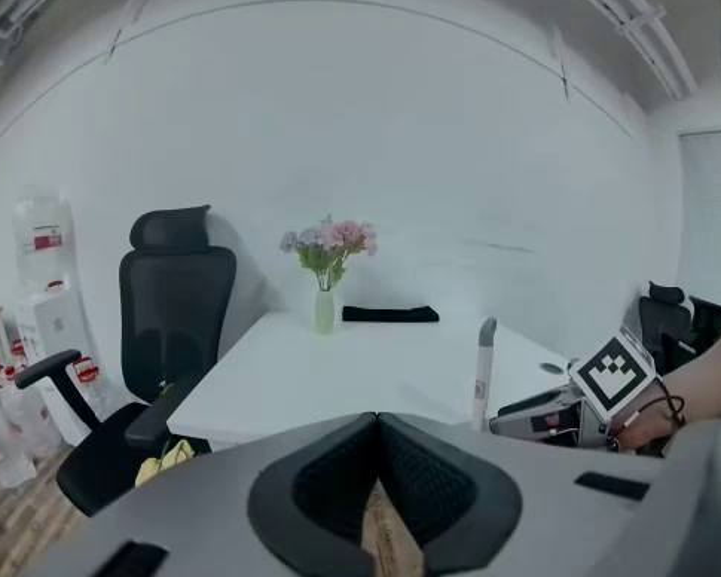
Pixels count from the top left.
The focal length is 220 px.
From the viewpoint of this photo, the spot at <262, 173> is 29 in away.
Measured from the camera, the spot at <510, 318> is 38 in away.
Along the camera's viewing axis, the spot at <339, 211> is 32 in out.
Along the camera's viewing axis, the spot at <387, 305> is 35 in out.
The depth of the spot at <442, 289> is 36 in.
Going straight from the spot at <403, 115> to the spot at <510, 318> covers 40 in.
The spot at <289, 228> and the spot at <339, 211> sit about 8 in from each other.
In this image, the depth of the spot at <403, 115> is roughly 29 in.
